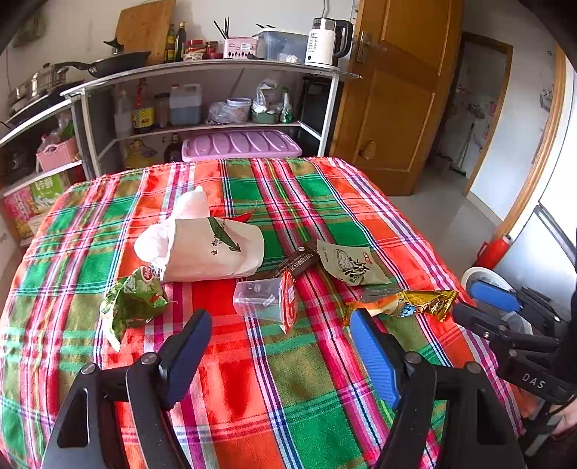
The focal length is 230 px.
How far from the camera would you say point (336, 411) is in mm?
126

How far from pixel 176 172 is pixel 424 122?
1.480 m

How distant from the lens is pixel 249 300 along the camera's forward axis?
0.521ft

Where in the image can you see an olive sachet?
[347, 263]

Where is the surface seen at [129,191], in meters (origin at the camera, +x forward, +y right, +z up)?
(0.289, -0.243, 0.071)

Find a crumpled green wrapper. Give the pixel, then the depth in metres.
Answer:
(134,300), 0.130 metres

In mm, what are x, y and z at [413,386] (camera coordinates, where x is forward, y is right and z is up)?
(55, 42, -49)

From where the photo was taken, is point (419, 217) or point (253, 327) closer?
point (253, 327)

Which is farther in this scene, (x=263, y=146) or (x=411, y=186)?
(x=411, y=186)

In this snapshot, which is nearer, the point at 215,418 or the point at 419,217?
the point at 215,418

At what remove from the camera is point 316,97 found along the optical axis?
106.6 centimetres

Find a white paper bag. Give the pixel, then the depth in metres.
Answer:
[214, 250], 0.160 metres

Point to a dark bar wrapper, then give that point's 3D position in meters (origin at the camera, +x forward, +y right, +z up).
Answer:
(293,263), at (0.216, 0.005, -0.027)

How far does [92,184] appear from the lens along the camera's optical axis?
0.289m

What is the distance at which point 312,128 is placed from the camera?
42.85 inches

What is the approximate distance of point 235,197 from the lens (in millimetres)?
300

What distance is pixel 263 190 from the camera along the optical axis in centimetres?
32.6

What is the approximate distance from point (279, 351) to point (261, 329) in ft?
0.074

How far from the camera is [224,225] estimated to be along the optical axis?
165mm

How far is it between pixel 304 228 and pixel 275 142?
889 mm

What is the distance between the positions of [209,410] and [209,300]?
0.304 feet
